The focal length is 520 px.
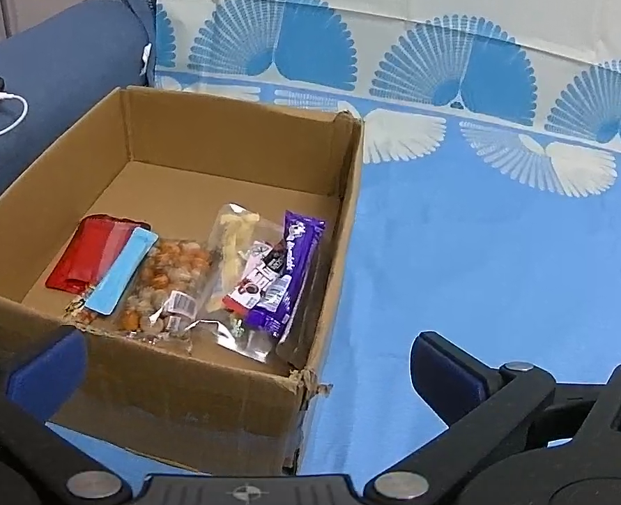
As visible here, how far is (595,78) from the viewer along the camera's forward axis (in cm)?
74.0

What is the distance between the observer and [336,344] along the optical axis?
1.548 ft

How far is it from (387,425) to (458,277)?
7.96 inches

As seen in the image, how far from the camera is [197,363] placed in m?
0.289

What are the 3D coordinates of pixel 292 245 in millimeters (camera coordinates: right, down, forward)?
(-15, -6, 444)

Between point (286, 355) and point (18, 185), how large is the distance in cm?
27.2

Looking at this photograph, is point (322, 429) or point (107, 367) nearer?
point (107, 367)

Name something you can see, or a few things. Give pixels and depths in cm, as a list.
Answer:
- blue patterned bedsheet (533, 267): 56.5 cm

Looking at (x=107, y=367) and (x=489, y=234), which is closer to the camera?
(x=107, y=367)

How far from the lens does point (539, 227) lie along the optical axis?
62.2 centimetres

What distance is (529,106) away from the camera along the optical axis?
782mm

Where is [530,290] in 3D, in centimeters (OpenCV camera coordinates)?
(24.2, 4.4, 53.6)

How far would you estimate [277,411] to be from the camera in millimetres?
301

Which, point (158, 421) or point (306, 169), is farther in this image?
point (306, 169)

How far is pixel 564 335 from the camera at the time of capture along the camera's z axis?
490 mm

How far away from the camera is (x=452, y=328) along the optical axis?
494 mm

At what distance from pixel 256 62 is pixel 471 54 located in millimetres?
348

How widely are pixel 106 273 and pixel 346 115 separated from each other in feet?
0.958
